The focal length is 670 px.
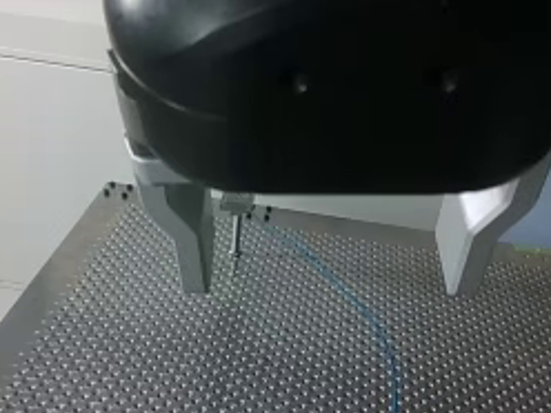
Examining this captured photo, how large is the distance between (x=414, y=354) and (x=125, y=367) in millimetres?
362

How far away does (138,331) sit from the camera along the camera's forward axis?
2.759 feet

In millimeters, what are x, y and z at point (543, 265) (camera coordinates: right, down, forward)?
(426, 94, 1071)

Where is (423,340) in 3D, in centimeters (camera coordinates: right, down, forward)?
(19.5, 17.7, 88.1)

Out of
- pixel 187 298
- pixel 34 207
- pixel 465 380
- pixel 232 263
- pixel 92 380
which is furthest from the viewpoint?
pixel 34 207

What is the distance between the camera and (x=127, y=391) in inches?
29.61

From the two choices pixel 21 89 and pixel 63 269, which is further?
pixel 21 89

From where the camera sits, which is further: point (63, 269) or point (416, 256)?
point (416, 256)

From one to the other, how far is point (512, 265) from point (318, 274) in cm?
31.8

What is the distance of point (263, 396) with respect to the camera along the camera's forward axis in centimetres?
76.6

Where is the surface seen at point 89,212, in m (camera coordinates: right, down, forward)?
(-0.294, 0.009, 1.074)

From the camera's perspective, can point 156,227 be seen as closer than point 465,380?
No

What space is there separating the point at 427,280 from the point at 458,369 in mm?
189

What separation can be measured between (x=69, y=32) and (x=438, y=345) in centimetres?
121.8

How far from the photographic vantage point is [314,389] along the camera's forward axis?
0.783 meters

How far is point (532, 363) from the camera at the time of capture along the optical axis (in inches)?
34.02

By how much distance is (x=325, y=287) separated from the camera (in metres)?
0.963

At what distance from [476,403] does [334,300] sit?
0.237 meters

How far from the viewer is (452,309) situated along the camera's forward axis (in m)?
0.946

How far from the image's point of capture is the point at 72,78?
1574 mm

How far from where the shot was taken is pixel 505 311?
955 millimetres

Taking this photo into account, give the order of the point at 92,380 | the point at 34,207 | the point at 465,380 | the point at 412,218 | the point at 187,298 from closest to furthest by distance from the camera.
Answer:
1. the point at 92,380
2. the point at 465,380
3. the point at 187,298
4. the point at 412,218
5. the point at 34,207

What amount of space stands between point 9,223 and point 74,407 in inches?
47.04
